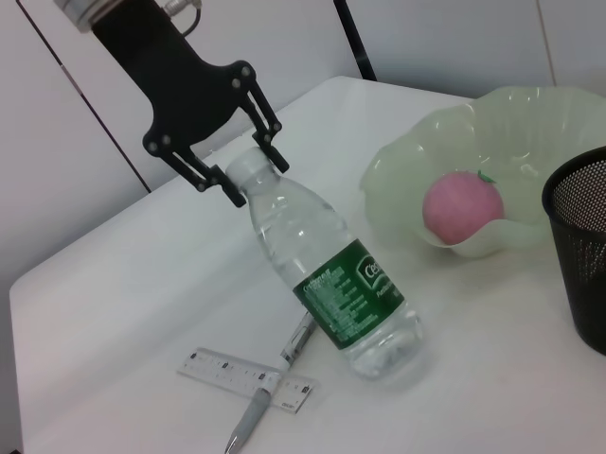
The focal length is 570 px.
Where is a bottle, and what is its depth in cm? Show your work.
Pixel: (333, 287)
Opposite edges: (239, 156), (401, 362)
Size in pixels = sqrt((401 - 239)^2 + (362 - 156)^2) = 262 px
True size: about 17.5 cm
Distance from the camera = focal length * true size / size in pixels = 570 * 17.5 / 262 = 38.1 cm
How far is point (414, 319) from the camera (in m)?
0.385
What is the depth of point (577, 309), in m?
0.349
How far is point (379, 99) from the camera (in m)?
0.794
